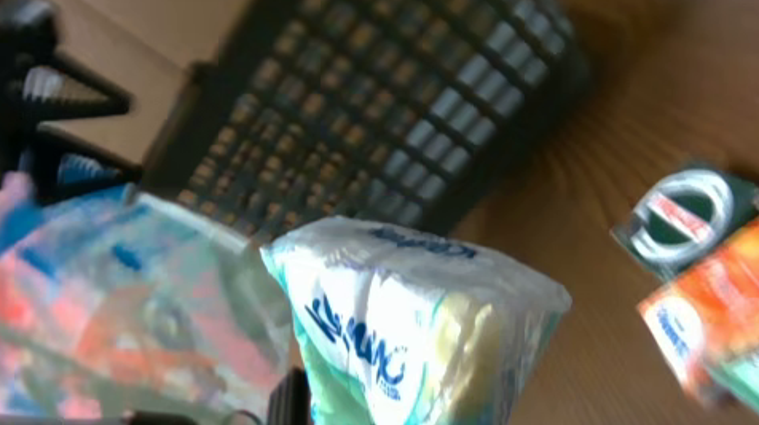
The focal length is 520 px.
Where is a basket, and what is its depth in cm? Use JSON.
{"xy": [370, 104], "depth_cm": 44.6}
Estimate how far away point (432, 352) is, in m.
0.069
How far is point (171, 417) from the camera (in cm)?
47.2
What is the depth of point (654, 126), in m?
0.370
